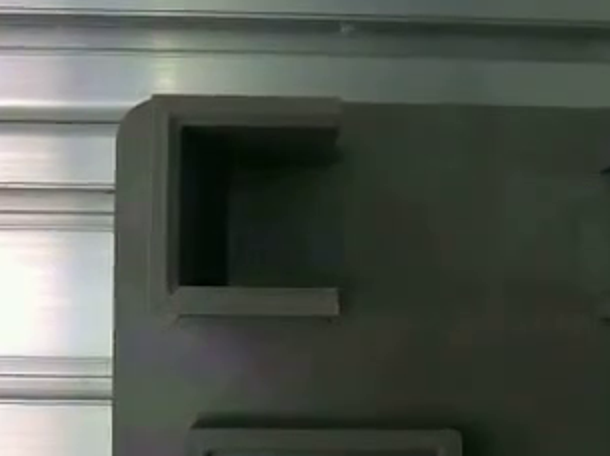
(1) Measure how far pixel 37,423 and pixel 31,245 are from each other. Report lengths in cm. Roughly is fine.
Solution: 4 centimetres
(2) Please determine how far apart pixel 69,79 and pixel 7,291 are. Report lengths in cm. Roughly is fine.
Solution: 5 centimetres
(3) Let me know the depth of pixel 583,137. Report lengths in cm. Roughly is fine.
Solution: 18 centimetres
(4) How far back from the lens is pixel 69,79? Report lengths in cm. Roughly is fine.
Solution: 18 centimetres
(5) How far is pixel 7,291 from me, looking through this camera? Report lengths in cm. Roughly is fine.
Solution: 18 centimetres
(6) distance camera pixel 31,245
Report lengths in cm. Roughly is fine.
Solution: 18 centimetres
